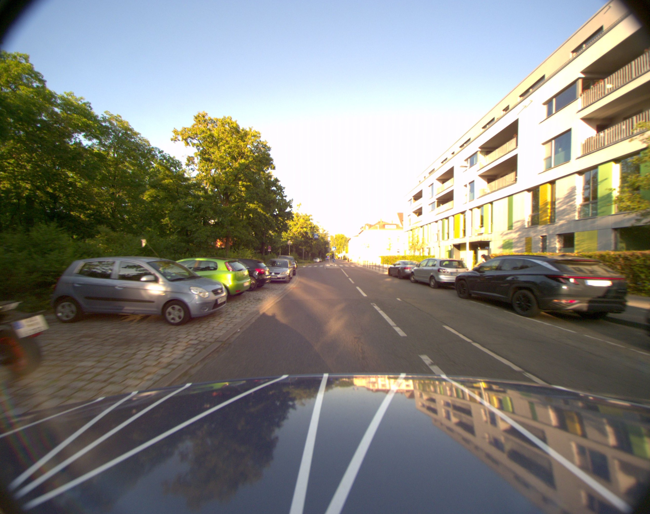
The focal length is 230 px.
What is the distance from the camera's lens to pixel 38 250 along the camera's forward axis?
663 cm

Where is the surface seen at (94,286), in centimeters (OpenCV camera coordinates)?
(-507, 58, 499)

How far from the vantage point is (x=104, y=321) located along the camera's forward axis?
5678mm

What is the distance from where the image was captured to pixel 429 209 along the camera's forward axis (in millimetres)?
35365

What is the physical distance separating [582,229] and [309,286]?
17.0 m

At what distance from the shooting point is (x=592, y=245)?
13384 mm

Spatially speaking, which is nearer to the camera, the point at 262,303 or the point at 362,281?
the point at 262,303

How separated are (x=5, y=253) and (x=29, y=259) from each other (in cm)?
168

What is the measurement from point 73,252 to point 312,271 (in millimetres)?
19832

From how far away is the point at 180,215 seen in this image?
12643 millimetres

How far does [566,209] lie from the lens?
14.9m

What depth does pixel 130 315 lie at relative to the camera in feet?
16.3

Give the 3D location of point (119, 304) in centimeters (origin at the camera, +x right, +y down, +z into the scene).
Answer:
(-447, 97, 494)

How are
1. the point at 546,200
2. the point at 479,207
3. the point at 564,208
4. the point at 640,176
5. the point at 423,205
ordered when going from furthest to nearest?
the point at 423,205 > the point at 479,207 > the point at 546,200 > the point at 564,208 > the point at 640,176

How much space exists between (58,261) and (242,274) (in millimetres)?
4813

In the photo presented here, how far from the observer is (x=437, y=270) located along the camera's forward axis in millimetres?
11171

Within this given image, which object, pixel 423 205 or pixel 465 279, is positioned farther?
pixel 423 205

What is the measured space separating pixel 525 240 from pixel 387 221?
51066 mm

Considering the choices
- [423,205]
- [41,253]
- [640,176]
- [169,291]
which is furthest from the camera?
[423,205]

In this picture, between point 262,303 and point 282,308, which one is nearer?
point 282,308

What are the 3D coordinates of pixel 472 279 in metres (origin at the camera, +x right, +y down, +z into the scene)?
(5.12, 0.69, 8.01)

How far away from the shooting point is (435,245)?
33.2 meters

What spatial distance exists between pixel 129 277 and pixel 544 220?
23.6 meters
